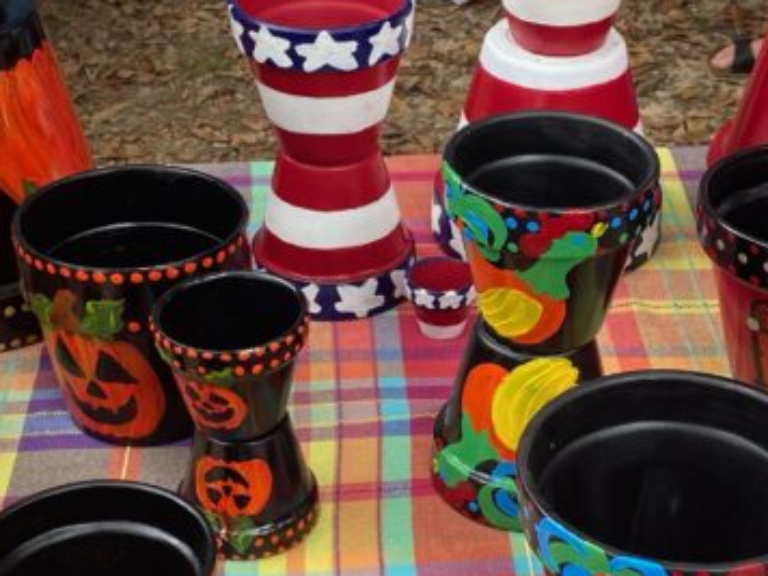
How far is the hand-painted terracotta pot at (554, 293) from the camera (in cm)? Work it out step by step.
Endpoints: (523, 111), (515, 530)
Physical span ≈ 22.6 cm
Apparent span = sqrt((523 - 515)^2 + (530 - 111)^2) = 419 px
Focal length ≈ 1550 px
Depth = focal length * physical span / apparent span = 1550 * 22.6 / 419 = 83.6 cm
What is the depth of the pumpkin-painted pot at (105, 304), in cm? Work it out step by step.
Endpoints: (130, 165), (130, 447)
Physical span ≈ 16.6 cm
Apparent span = 447 - 165 = 282 px
Depth = focal length * physical span / apparent span = 1550 * 16.6 / 282 = 91.2 cm
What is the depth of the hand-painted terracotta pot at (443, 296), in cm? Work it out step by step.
Endpoints: (439, 254), (439, 339)
Physical span ≈ 5.6 cm
Apparent span = 339 - 254 = 85 px
Depth = focal length * physical span / apparent span = 1550 * 5.6 / 85 = 102.1 cm
